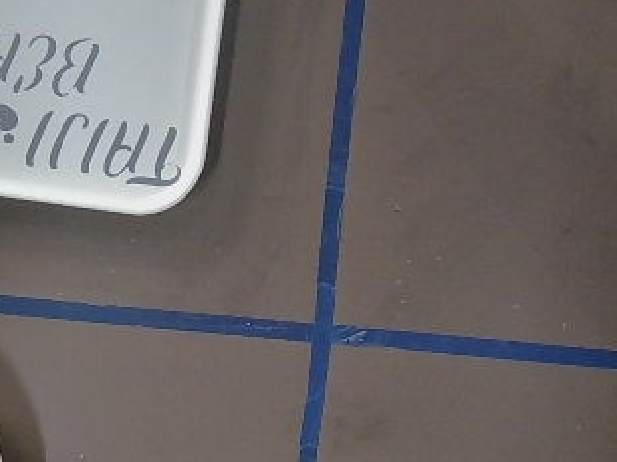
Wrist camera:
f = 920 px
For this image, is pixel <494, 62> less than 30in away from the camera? Yes.
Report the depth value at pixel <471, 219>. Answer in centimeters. 49.9cm.
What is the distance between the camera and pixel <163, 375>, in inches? 19.0in.
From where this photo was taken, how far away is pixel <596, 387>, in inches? 20.0in.
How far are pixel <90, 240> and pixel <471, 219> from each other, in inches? 7.9in.
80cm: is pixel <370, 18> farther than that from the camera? No.
